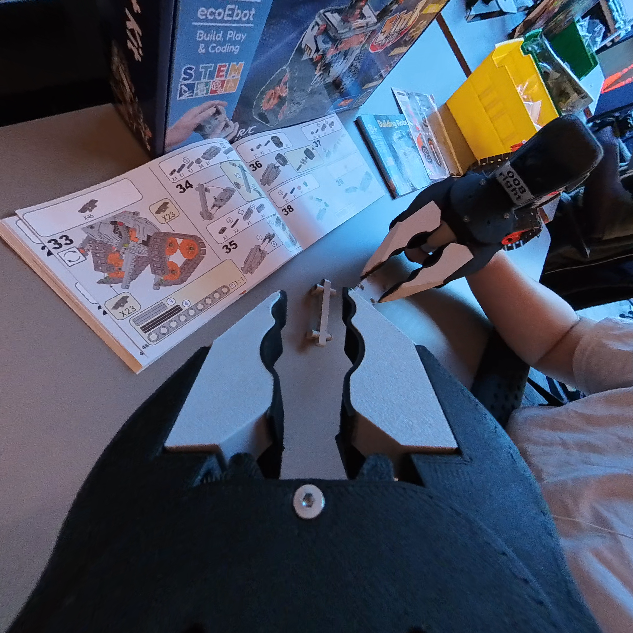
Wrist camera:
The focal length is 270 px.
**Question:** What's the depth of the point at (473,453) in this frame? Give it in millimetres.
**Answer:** Approximately 61 mm

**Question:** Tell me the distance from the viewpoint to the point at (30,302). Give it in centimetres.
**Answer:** Approximately 16.9 cm

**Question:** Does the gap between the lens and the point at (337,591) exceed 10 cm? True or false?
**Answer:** False

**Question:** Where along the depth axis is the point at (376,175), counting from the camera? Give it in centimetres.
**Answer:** Approximately 38.0 cm

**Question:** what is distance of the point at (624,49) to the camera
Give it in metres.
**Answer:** Approximately 3.996 m

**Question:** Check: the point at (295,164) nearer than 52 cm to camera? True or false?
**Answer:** True

